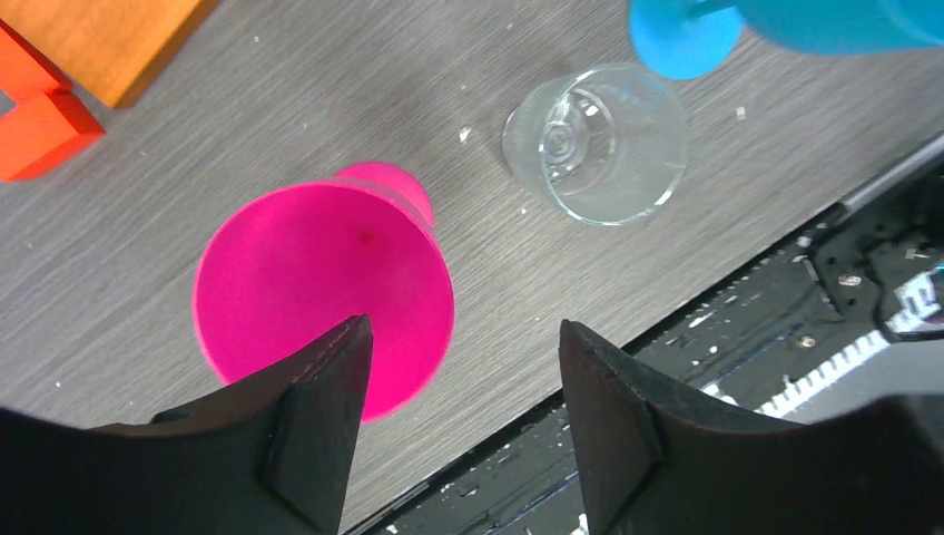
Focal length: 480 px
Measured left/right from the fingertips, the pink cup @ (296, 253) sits 6.3 cm left.
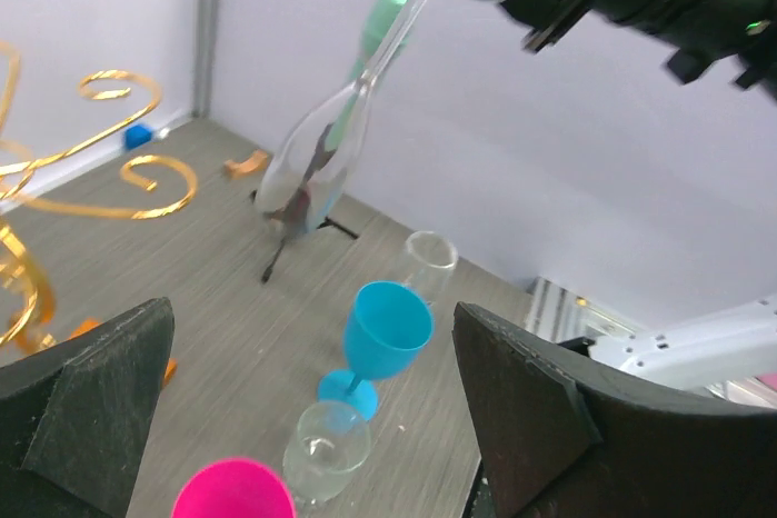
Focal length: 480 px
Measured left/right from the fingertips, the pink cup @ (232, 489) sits 6.3 cm left.
